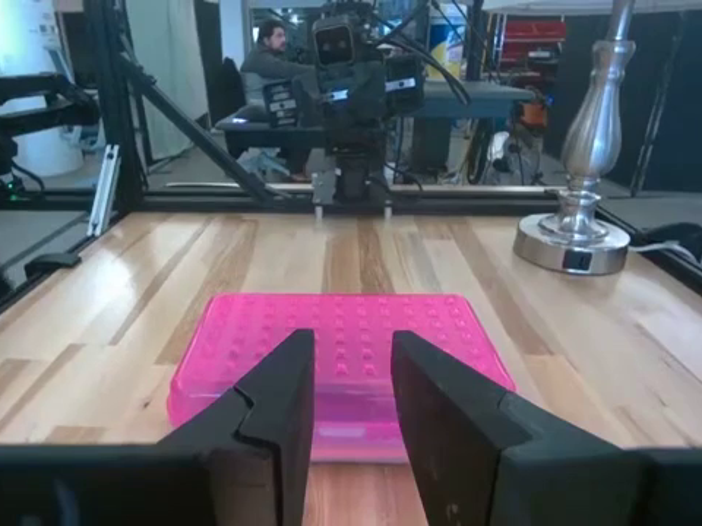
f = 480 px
Q1. Range to the spot at x=600, y=310?
A1. 20 inches

Q2. Nearer to camera: the spot at x=414, y=421, or the spot at x=54, y=414?
A2. the spot at x=414, y=421

Q3. Distance of the spot at x=414, y=421 relative to the spot at x=302, y=70?
A3. 24 inches

Q4. Camera-to-spot at x=302, y=70 range?
A4. 24 inches

